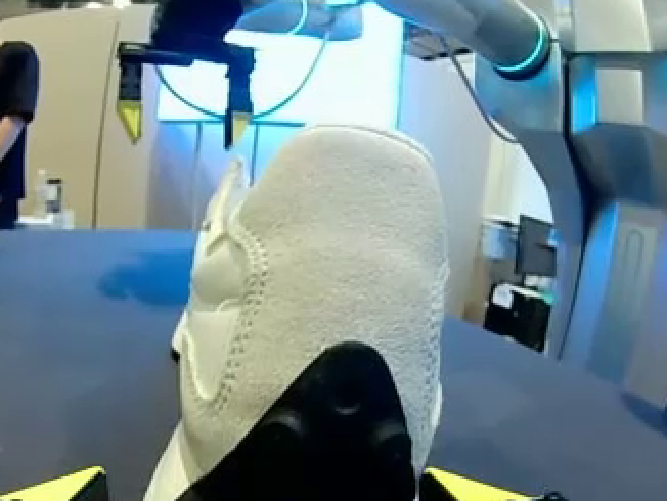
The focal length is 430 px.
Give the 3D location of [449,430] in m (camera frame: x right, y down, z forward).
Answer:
(0.065, 0.094, 0.214)

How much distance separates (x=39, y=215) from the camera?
1636mm

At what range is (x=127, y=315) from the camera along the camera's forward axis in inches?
12.83

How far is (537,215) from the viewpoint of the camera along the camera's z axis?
2.677 meters

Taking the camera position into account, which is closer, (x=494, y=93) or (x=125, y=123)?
(x=125, y=123)

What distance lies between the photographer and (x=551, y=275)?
8.408ft

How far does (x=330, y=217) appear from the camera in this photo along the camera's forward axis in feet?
0.271

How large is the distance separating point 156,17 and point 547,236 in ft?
8.876

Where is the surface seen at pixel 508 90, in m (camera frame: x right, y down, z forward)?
(0.302, -0.276, 0.662)

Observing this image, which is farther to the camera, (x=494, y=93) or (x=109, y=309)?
(x=494, y=93)

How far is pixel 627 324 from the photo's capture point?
546 millimetres

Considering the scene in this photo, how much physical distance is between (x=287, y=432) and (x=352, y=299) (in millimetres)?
28

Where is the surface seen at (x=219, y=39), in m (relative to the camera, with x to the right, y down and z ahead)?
(-0.099, -0.205, 0.370)

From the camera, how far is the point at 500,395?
0.272m

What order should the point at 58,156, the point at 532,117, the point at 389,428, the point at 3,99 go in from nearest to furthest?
the point at 389,428, the point at 532,117, the point at 3,99, the point at 58,156

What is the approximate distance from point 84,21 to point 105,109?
557 millimetres

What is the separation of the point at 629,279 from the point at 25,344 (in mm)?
732

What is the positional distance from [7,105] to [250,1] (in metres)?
1.096

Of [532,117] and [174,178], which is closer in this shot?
[532,117]

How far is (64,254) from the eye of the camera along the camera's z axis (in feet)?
1.833

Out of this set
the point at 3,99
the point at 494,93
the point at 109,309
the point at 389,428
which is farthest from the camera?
the point at 3,99

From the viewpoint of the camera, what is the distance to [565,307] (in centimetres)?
70.8

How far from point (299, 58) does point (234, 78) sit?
4.809 feet
